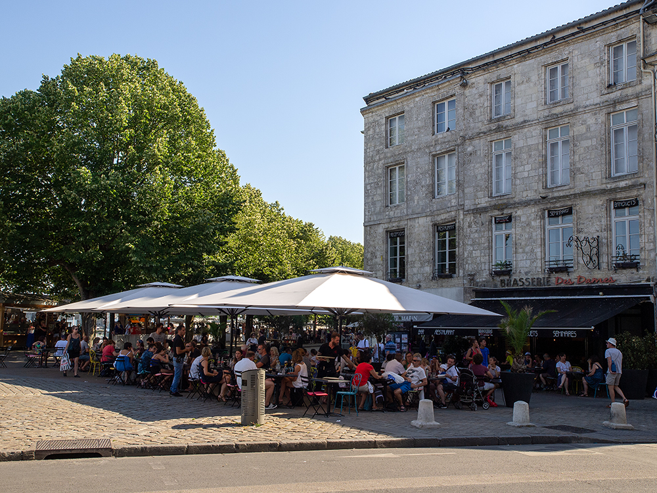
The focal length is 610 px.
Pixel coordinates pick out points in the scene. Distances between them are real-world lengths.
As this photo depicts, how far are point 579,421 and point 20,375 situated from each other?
15537mm

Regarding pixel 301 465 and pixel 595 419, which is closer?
pixel 301 465

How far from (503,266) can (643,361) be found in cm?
732

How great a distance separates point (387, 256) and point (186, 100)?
11599 mm

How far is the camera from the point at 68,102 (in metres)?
24.6

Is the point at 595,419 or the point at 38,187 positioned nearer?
the point at 595,419

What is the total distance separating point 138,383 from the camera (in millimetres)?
16500

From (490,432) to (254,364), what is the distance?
15.3 ft

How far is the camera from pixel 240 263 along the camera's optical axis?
34344mm

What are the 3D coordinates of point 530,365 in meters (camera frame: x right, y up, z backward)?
(6.47, -3.80, -19.39)

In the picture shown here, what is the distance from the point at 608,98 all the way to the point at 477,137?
17.6ft

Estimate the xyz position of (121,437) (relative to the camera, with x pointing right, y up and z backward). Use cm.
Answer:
(-303, -279, -885)

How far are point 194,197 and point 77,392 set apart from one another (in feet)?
44.0

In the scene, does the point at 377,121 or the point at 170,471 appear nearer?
the point at 170,471

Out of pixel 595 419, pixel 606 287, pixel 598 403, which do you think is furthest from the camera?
pixel 606 287

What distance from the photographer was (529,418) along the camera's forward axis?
12.5 metres

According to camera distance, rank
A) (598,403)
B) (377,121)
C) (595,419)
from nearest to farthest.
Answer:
1. (595,419)
2. (598,403)
3. (377,121)

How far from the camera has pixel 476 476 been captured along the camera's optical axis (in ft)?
23.1

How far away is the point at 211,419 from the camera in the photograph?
1080 centimetres

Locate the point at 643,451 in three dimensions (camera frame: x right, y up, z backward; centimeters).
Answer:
(486, -317, -934)

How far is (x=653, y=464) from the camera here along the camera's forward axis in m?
8.23

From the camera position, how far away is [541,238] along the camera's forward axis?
21875 mm

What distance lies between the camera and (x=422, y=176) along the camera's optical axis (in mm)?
26422
